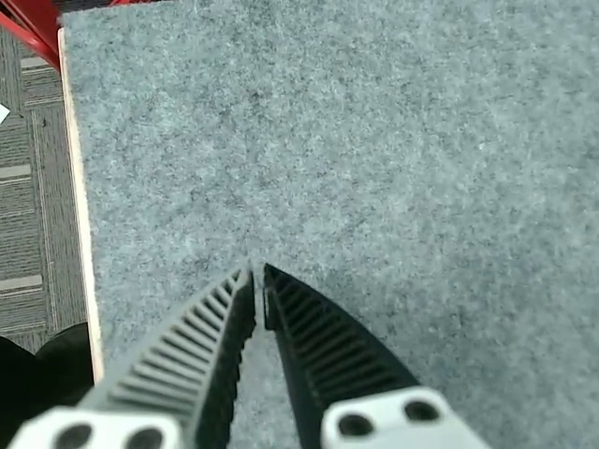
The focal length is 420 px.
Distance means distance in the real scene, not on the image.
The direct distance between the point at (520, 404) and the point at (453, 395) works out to 2.9 cm.
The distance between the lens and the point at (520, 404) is 18.1 cm.
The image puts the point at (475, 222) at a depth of 18.7 cm.
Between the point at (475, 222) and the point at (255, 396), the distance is 12.2 cm.
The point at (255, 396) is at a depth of 18.1 cm.
